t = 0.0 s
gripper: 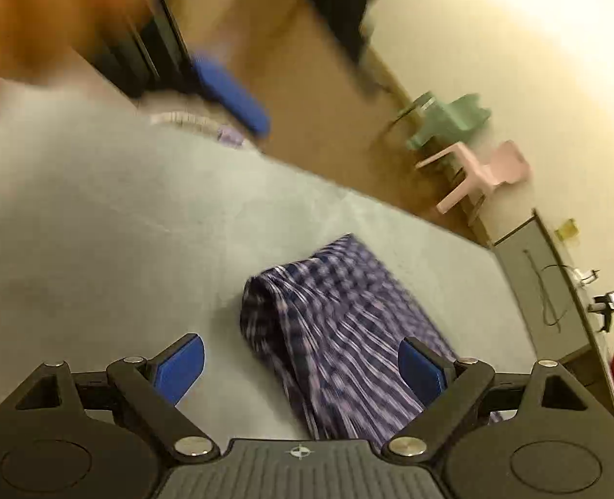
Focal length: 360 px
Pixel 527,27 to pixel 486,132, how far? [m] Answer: 0.81
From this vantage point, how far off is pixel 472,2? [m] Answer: 1.96
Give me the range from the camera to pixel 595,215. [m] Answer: 1.32
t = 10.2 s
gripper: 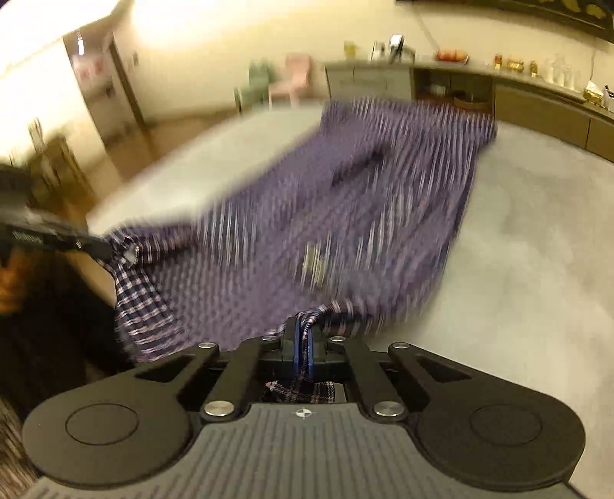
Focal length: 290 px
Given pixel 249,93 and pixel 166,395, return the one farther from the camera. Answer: pixel 249,93
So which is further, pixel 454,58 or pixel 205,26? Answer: pixel 205,26
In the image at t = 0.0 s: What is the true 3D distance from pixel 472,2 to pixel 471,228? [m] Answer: 1.71
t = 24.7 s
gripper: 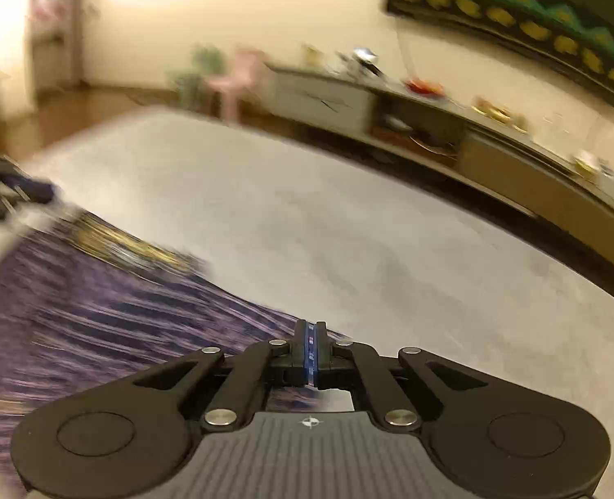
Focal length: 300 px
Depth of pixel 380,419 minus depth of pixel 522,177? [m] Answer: -0.99
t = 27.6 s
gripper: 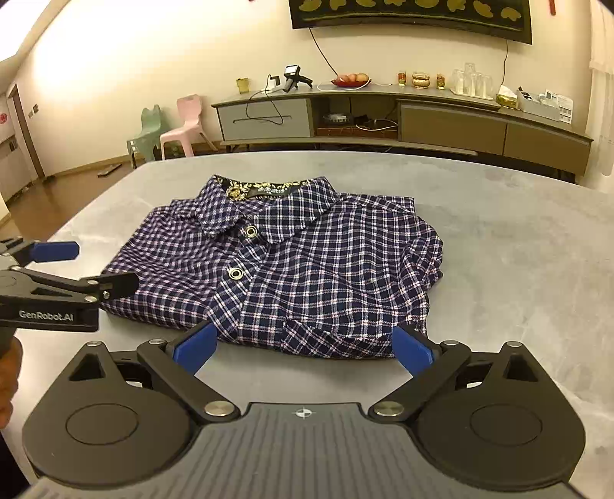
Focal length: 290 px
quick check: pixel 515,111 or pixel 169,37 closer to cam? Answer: pixel 515,111
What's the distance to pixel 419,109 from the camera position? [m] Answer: 1.20
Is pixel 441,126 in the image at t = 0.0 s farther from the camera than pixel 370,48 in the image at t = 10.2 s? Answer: Yes
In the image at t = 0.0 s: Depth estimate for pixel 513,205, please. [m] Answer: 1.70
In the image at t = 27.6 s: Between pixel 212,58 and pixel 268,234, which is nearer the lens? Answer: pixel 268,234
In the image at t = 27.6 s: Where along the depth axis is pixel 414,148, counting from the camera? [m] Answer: 1.38
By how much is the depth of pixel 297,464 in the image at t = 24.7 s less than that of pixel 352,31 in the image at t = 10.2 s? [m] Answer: 1.36
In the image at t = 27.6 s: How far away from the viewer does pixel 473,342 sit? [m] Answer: 0.19
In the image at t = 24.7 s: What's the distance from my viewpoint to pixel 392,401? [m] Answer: 0.06
